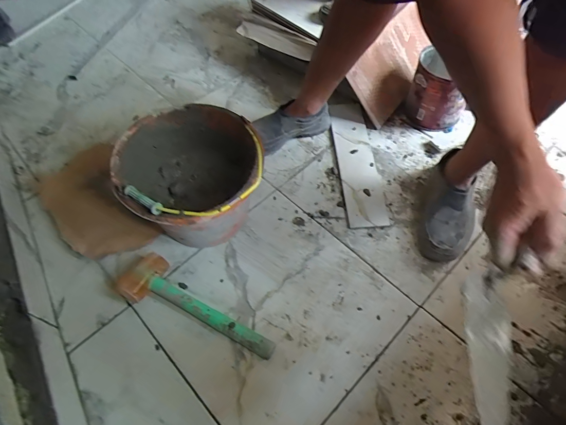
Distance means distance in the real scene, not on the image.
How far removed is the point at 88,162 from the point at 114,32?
62.0cm

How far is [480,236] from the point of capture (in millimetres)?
758

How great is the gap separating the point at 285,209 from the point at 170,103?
50.6 cm

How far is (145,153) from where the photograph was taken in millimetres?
717

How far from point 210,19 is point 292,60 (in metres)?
0.39

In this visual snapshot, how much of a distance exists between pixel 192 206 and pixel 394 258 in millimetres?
449

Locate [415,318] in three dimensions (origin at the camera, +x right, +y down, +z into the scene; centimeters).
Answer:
(25.3, 20.2, 67.0)

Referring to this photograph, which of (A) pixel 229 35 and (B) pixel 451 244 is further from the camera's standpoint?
(A) pixel 229 35

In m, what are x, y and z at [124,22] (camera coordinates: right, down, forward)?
(-0.585, -0.698, 1.291)

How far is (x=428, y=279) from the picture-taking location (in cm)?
71.0

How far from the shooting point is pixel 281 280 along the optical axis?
71.9 cm

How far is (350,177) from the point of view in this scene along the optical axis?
84.6 centimetres

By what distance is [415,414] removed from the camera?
586 millimetres

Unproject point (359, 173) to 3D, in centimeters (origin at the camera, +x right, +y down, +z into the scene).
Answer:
(18.8, -9.6, 85.8)

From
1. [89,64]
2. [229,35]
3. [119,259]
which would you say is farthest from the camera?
[229,35]

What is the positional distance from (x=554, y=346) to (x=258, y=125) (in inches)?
30.62

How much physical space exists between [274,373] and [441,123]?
732 millimetres

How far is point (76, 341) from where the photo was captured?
682 millimetres

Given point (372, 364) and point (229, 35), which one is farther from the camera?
point (229, 35)

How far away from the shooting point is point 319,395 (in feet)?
1.99

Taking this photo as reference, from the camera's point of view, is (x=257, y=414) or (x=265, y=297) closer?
(x=257, y=414)

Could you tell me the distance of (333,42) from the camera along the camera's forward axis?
2.453 feet

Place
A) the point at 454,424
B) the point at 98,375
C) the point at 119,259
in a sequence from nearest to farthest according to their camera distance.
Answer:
the point at 454,424 < the point at 98,375 < the point at 119,259
